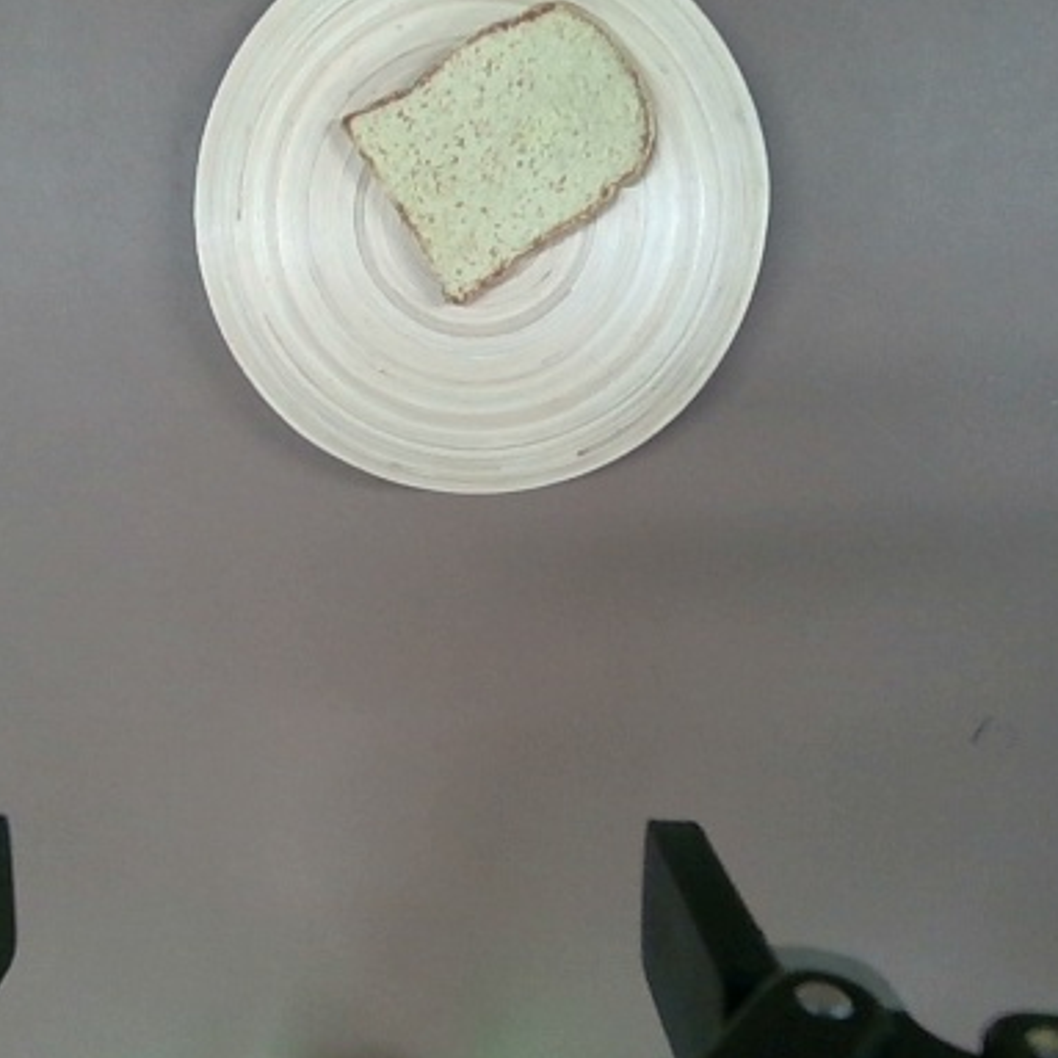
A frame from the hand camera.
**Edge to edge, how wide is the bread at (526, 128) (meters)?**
about 0.139m

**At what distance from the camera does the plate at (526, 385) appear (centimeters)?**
about 59.9cm

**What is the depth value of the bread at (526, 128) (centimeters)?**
about 55.9cm

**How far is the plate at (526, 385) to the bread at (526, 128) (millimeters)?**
about 137mm

